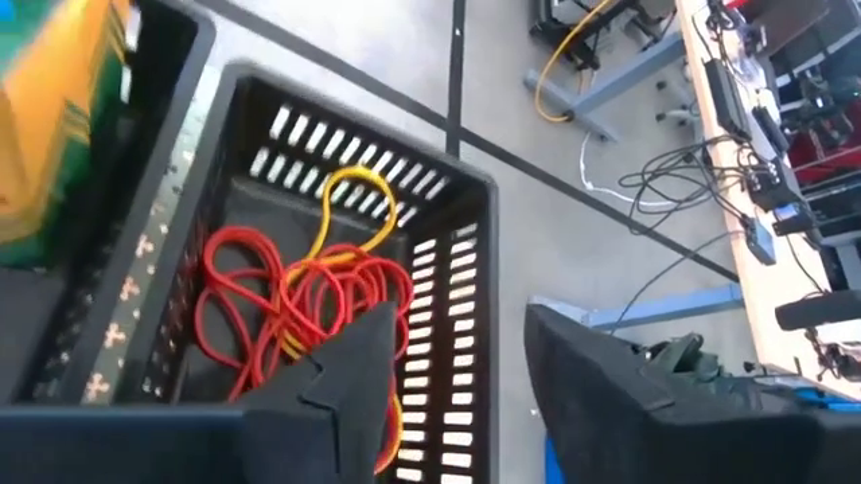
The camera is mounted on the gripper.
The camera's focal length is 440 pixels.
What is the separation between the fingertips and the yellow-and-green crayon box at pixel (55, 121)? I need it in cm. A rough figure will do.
10
